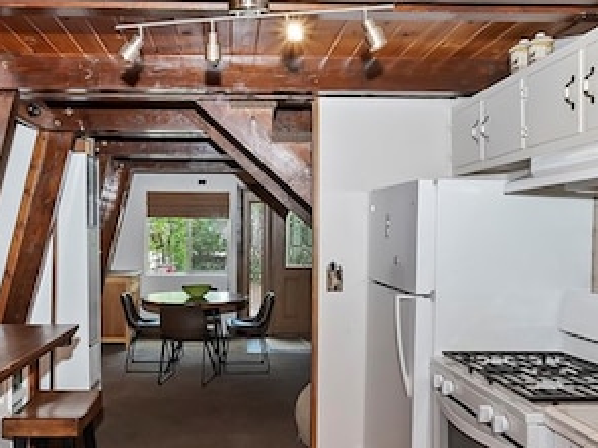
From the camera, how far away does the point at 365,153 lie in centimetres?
354

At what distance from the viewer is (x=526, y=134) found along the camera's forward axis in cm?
256

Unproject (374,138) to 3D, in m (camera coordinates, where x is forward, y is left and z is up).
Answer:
(3.53, -0.41, 0.48)

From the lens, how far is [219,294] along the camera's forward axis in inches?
277

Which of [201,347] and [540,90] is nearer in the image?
[540,90]

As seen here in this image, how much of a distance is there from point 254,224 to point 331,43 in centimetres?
578

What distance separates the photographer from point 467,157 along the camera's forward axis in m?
3.28

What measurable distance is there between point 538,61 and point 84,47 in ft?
6.51

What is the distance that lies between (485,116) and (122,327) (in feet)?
19.2

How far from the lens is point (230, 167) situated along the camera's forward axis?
277 inches

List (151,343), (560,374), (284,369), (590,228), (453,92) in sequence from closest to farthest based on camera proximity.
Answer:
(560,374)
(590,228)
(453,92)
(284,369)
(151,343)

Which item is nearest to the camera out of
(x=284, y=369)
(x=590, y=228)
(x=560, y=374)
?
(x=560, y=374)

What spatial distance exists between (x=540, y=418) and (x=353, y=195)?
6.16 feet

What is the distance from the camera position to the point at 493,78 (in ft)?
10.7

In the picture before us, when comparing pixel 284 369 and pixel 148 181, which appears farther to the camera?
pixel 148 181

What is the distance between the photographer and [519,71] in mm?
2626

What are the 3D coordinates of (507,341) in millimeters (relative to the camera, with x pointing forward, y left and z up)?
(2683, -881, -504)

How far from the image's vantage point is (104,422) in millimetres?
4590

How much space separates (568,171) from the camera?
6.88 feet

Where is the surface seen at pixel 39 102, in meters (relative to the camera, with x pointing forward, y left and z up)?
(3.41, 1.51, 0.70)

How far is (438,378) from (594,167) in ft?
3.40

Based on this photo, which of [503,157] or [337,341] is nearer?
[503,157]

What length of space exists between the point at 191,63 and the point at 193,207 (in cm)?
548
